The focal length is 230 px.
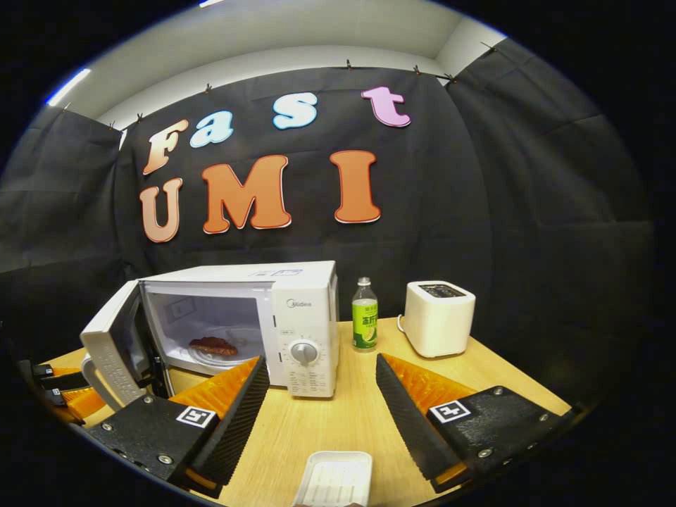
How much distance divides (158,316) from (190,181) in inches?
25.17

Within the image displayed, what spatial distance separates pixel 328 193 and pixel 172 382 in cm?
77.1

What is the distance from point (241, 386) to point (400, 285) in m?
0.714

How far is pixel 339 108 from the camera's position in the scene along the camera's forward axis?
712 mm

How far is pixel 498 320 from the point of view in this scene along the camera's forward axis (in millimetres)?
671

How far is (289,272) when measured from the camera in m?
0.416

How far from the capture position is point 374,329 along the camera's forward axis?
0.508m

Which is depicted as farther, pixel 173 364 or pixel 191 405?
pixel 173 364

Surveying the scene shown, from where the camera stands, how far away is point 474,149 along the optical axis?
2.315ft

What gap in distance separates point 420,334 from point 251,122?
3.273 feet

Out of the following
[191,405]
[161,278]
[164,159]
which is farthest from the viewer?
[164,159]

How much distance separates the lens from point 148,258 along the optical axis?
750 mm

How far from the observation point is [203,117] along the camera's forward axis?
70.6 cm

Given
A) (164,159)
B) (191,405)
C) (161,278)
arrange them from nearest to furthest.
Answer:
(191,405) < (161,278) < (164,159)

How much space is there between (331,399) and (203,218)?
2.586ft

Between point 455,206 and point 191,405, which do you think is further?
point 455,206

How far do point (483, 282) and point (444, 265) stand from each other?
0.634 feet

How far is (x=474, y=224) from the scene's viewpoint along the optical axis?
72.4cm

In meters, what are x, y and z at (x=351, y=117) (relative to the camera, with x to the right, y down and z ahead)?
(0.067, -0.593, 0.715)

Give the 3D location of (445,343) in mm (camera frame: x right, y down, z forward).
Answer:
(233, 212, 400)

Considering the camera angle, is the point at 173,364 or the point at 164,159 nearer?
the point at 173,364

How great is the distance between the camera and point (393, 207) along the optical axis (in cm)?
73.8

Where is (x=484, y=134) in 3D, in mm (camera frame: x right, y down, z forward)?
(624, -557, 648)
